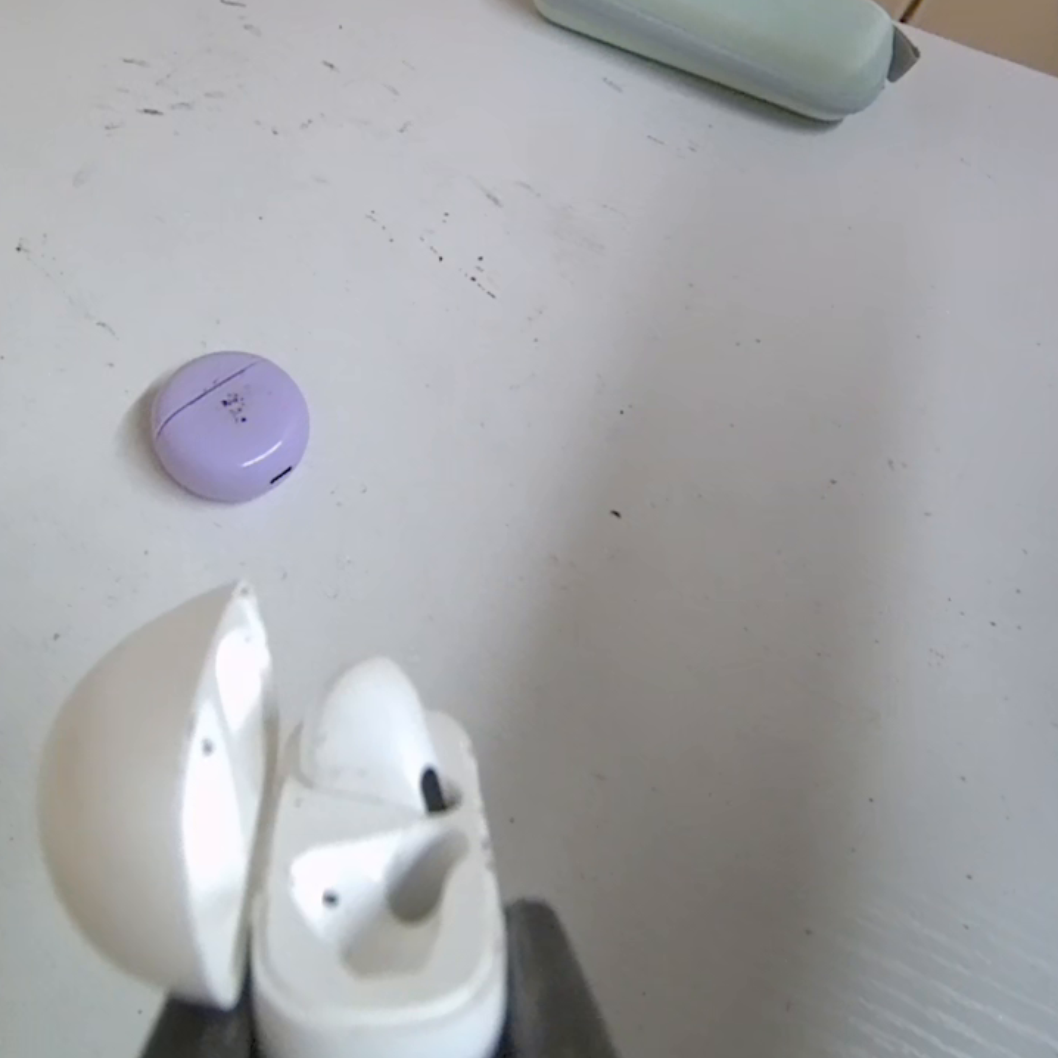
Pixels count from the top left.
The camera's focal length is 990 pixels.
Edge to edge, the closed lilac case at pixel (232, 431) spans 48 millimeters.
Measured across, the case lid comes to 20 millimeters.
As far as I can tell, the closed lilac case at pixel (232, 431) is 303 millimeters from the camera.
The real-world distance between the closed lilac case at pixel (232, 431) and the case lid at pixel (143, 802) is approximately 224 millimeters.
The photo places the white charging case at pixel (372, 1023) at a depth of 71 millimeters.
